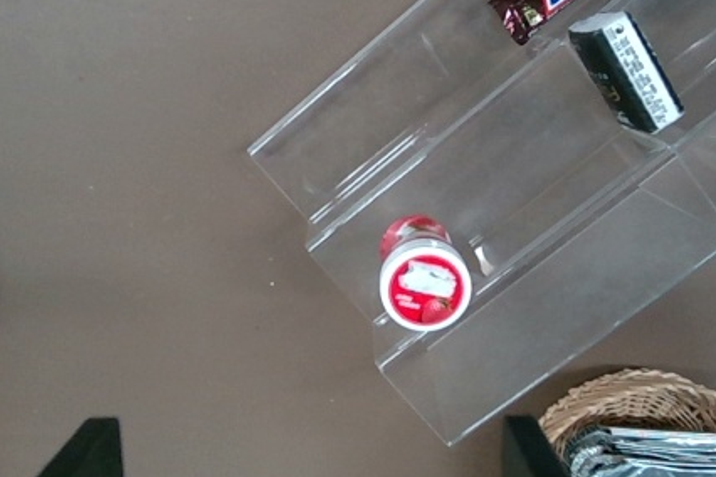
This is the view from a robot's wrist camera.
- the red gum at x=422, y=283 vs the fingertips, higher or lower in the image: higher
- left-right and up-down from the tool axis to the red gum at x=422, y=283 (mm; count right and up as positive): (+48, -26)
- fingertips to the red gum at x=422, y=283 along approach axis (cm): 23
